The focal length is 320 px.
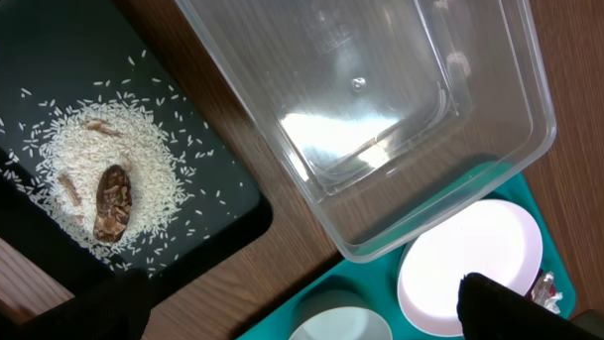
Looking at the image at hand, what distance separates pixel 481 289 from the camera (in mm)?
84

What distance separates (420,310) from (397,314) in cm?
2.9

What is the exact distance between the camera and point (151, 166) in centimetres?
28.9

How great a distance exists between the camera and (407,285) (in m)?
0.387

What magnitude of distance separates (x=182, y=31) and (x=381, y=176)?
0.230 metres

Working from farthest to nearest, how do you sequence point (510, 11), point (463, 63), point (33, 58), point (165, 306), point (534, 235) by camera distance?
point (534, 235) > point (165, 306) > point (463, 63) > point (33, 58) > point (510, 11)

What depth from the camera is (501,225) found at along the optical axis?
37.4cm

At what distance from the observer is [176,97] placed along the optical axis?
0.914 feet

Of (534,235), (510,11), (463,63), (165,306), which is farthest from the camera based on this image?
(534,235)

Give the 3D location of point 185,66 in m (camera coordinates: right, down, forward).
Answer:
(-0.098, -0.088, 0.274)

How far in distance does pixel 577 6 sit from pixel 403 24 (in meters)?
0.192

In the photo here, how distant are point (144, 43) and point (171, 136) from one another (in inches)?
3.08

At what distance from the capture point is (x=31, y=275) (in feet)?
1.015

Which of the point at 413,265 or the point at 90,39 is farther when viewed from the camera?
the point at 413,265

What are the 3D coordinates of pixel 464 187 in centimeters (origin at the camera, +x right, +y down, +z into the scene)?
(12.7, 1.4, 25.0)

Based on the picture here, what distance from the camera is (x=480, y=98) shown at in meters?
0.292

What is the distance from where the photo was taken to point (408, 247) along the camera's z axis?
0.353 m

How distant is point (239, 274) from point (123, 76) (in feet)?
0.725

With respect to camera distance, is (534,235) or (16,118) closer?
(16,118)

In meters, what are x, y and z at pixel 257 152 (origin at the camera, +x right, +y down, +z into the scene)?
(-0.042, -0.017, 0.308)

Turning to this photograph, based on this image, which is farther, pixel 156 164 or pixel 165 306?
pixel 165 306

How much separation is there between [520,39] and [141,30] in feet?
0.928

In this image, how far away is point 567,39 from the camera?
0.329m
